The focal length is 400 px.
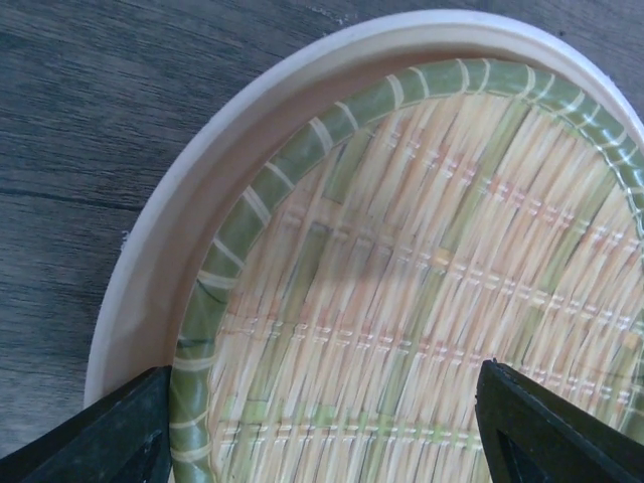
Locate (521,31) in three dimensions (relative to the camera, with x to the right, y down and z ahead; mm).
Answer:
(54, -59, 107)

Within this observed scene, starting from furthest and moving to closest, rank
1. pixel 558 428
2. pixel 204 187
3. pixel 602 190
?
pixel 602 190, pixel 204 187, pixel 558 428

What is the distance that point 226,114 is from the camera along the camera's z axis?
9.3 centimetres

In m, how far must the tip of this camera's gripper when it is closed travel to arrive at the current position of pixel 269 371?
0.016

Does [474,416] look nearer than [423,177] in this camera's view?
No

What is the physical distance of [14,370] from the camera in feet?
0.315

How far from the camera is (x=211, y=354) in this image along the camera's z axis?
3.56 inches

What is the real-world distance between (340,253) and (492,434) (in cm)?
5.5

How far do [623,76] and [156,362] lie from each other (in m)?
0.203

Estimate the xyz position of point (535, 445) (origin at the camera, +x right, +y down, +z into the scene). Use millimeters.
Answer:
(37, 36, 69)

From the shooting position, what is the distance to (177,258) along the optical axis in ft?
0.302

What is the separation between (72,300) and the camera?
9.9cm

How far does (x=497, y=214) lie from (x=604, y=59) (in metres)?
0.093

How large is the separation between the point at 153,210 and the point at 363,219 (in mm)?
52

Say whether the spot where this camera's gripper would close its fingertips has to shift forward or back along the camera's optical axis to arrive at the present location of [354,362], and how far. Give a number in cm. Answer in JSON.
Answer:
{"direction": "forward", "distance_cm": 1.8}

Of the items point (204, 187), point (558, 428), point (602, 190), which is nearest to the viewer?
point (558, 428)

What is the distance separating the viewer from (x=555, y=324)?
14.2 cm

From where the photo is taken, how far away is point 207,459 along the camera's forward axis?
9.5 cm

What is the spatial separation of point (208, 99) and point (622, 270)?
0.501ft

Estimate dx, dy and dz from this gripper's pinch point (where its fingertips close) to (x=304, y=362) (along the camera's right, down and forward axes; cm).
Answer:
(-0.6, -0.3, 1.0)

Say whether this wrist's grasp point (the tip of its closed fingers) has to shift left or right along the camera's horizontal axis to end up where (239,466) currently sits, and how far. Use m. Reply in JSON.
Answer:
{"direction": "left", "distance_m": 0.023}

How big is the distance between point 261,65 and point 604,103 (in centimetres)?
10.7

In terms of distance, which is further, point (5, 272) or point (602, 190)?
point (602, 190)

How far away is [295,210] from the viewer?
3.80 inches

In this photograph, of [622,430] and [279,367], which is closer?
[279,367]

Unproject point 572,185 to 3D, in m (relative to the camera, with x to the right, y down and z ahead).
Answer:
(0.081, -0.020, 0.129)

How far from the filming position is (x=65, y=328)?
0.325 ft
